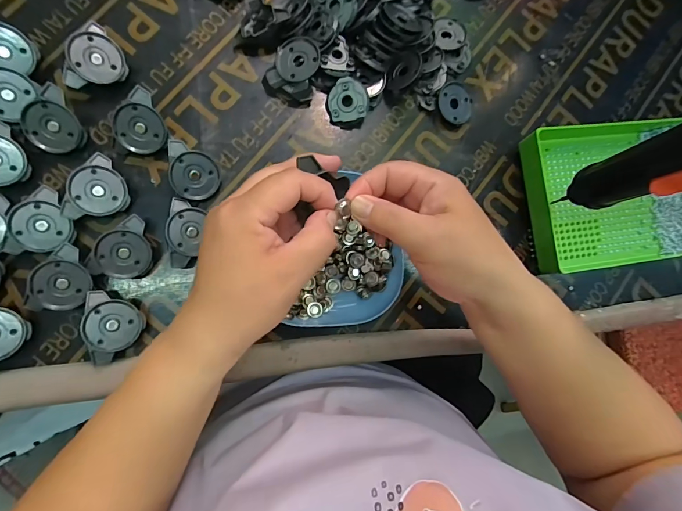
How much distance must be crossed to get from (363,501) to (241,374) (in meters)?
0.158

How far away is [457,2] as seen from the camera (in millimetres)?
402

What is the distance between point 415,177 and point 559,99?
0.930 feet

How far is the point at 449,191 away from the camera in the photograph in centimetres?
24.1

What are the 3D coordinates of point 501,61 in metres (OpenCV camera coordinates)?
(0.179, -0.216, 0.403)

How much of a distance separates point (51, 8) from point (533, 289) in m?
0.480

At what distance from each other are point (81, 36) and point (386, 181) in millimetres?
294

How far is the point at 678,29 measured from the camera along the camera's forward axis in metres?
0.441

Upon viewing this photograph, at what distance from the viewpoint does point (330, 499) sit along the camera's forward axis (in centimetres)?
21.2

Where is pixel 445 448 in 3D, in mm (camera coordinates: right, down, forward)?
(69, 128, 239)

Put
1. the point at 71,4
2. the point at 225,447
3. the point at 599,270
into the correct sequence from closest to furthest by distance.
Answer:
the point at 225,447 → the point at 71,4 → the point at 599,270

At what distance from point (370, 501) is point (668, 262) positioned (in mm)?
432

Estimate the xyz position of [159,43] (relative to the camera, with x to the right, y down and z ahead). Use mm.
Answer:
(-174, -204, 348)

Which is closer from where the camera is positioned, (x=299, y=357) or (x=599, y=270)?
(x=299, y=357)

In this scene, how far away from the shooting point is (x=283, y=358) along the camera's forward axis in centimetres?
33.3

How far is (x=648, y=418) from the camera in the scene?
10.73 inches

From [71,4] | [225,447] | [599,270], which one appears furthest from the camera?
[599,270]

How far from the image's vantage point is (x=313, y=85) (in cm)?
36.4

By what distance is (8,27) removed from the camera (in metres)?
0.307

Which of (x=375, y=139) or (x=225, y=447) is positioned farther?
(x=375, y=139)

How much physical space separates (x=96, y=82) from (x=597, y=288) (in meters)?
0.544

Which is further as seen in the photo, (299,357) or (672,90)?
(672,90)

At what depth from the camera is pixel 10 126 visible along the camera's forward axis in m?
0.309
